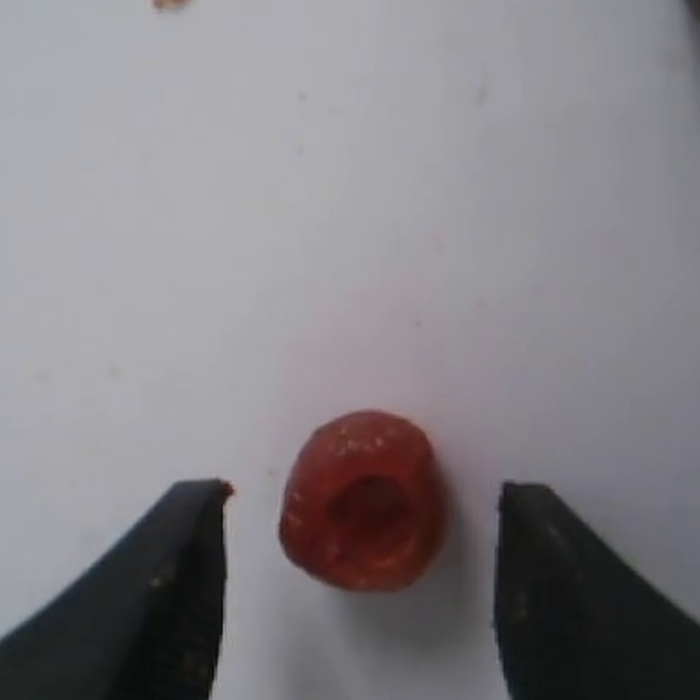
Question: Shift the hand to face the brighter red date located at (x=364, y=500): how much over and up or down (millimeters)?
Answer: 1 mm to the left and 4 mm up should do it.

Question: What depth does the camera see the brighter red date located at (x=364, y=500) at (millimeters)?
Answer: Approximately 122 mm.

